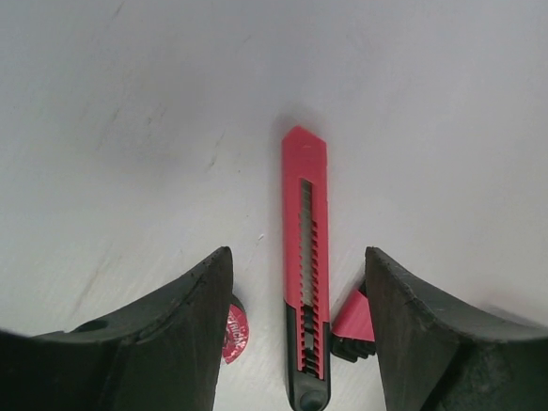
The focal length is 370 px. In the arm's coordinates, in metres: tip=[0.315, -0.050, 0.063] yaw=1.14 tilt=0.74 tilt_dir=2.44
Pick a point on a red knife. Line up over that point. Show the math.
Red knife: pixel (305, 221)
Spot straight below the gripper: (280, 234)
Offset right in the picture ≈ 0.014 m
Offset up in the picture ≈ 0.006 m
Picture right, in the arm's axes = (cos(yaw), sin(yaw)) = (cos(1.14), sin(1.14)) = (0.418, 0.909)
Picture up, in the arm's axes = (-sin(yaw), cos(yaw)) = (-0.909, 0.418)
Move = offset right · picture right + offset up · picture up = 0.014 · (0.418, 0.909) + 0.006 · (-0.909, 0.418) = (0.000, 0.015) m
Target = tip + move = (0.315, -0.050) + (0.000, 0.015) = (0.315, -0.035) m
Length of the move = √(0.000² + 0.015²) = 0.015 m
Lined up already (within 0.02 m)? 0.015 < 0.02, so yes
